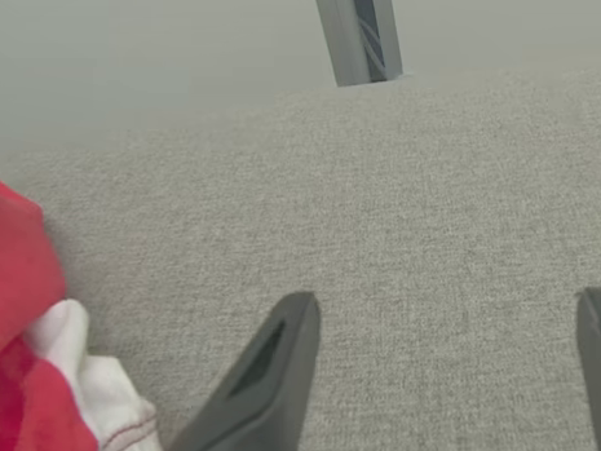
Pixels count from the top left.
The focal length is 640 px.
What's the z-distance of the point at x=352, y=357 from the camera?
a: 7.1 inches b: 3.5 inches
Answer: a
What's the z-distance of the point at x=114, y=309 from the camera?
a: 41.4 inches b: 8.9 inches c: 24.8 inches d: 14.8 inches
Answer: b
What's the z-distance of the point at x=78, y=234 from the camera?
a: 10.8 inches b: 20.8 inches c: 40.1 inches
Answer: a
What's the z-distance of the point at x=468, y=106 from the camera?
a: 23.4 inches b: 6.3 inches c: 12.2 inches
Answer: c
What's the z-distance of the point at x=357, y=388 from the camera?
a: 14.6 inches b: 6.7 inches
Answer: b
